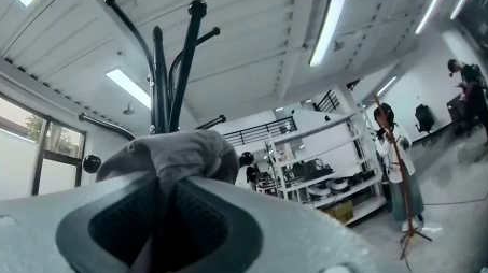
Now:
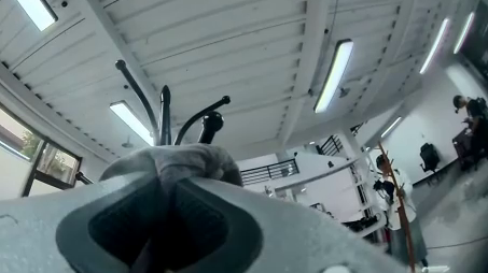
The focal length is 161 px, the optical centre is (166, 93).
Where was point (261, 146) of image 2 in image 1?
[258, 103]
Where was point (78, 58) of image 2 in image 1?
[67, 30]
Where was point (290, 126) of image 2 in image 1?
[285, 81]
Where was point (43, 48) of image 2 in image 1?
[31, 26]
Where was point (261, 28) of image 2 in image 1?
out of view
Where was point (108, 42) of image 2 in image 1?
[96, 8]
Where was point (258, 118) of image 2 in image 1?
[253, 75]
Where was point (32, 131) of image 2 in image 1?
[34, 113]
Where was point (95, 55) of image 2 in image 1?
[84, 24]
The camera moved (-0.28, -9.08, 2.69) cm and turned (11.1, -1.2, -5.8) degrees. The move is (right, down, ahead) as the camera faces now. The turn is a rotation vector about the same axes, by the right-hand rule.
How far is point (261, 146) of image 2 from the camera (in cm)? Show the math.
Match in image 1: (258, 103)
Lens distortion: too large to triangulate
Depth ≈ 303.8 cm
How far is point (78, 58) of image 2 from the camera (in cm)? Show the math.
Match in image 1: (67, 30)
Lens distortion: too large to triangulate
Depth ≈ 169.8 cm
